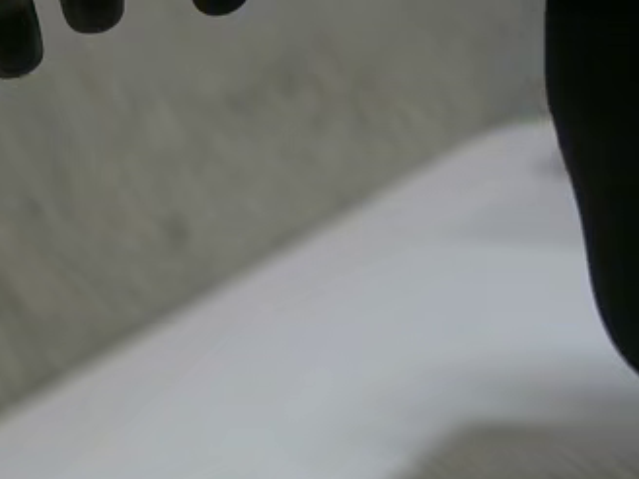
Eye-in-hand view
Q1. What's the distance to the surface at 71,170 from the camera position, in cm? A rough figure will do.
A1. 67cm

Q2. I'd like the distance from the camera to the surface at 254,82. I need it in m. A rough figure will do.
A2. 0.78m

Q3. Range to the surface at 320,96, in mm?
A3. 825mm

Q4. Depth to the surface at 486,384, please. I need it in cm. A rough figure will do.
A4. 39cm

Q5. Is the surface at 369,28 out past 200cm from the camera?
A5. no

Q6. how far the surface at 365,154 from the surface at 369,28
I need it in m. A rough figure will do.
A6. 0.14m

